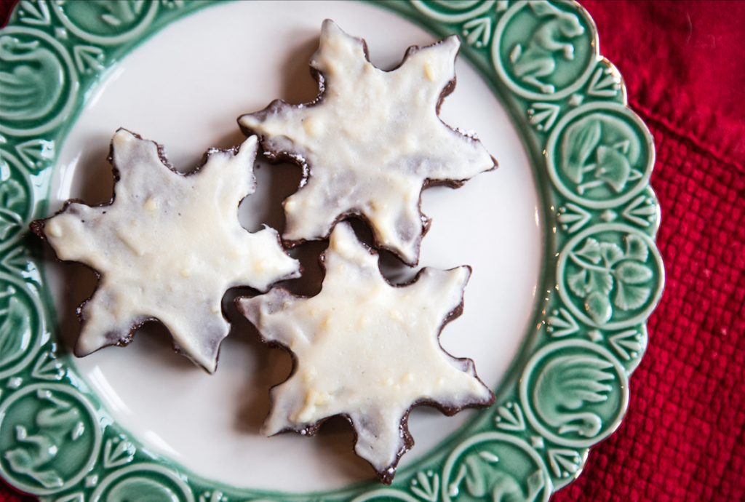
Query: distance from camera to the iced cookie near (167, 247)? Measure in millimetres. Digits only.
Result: 210
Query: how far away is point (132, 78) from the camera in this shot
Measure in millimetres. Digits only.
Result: 228
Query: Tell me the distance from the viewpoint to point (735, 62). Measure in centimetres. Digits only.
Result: 24.2
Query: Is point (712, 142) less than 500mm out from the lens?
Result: yes
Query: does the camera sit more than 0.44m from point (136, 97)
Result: no
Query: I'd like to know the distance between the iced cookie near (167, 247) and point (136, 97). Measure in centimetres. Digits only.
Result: 5.4
